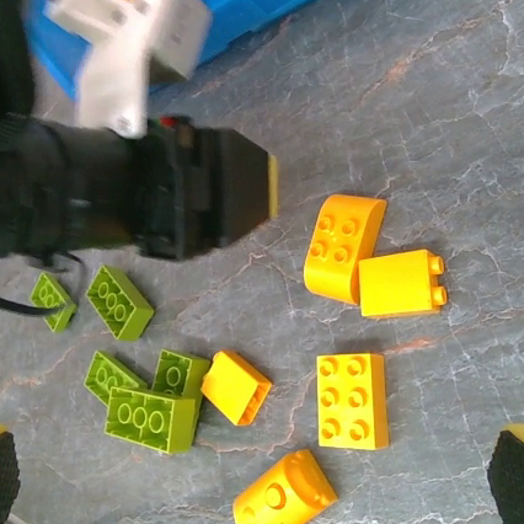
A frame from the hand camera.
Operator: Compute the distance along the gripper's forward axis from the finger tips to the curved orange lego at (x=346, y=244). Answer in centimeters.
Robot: Approx. 18.1 cm.
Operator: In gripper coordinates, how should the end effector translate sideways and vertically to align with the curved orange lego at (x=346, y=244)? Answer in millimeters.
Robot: To line the gripper up with the curved orange lego at (x=346, y=244) in its own frame, it should move 53 mm right and 36 mm down.
